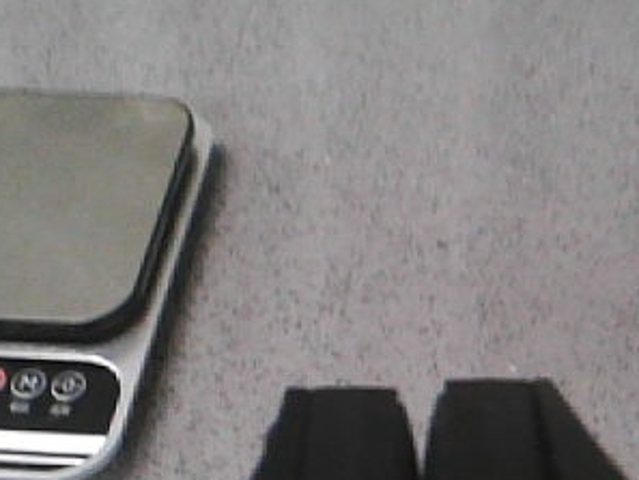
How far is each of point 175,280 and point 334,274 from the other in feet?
0.226

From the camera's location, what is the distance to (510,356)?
0.431 m

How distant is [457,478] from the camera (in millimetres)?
95

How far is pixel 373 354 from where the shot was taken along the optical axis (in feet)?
1.424

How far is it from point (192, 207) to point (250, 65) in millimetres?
139

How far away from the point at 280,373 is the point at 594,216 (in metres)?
0.170

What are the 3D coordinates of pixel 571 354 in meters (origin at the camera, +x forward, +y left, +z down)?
(0.431, -0.103, 0.047)

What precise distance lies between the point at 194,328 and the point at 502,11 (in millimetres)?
295

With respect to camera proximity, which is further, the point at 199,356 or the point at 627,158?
the point at 627,158

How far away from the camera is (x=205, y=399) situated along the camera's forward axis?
0.420m

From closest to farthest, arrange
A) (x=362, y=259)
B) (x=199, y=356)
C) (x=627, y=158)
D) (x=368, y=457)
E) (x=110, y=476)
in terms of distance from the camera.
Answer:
(x=368, y=457)
(x=110, y=476)
(x=199, y=356)
(x=362, y=259)
(x=627, y=158)

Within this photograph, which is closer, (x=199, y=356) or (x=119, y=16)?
(x=199, y=356)

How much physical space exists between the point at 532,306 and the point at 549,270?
0.024 m

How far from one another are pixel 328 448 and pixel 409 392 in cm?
32.5

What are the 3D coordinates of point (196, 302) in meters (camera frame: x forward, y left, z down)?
(0.458, 0.052, 0.026)

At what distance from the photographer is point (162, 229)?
1.459 ft

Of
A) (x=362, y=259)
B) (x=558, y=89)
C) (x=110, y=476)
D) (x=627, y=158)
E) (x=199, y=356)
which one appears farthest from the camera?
(x=558, y=89)

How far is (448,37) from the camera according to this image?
60.5 centimetres

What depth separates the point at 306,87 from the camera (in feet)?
1.870

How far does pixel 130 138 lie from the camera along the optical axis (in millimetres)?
481

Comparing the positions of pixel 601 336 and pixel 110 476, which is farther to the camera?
pixel 601 336

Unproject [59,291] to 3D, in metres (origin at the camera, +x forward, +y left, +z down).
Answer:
(0.415, 0.099, 0.019)

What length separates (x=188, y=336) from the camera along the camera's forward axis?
1.455ft
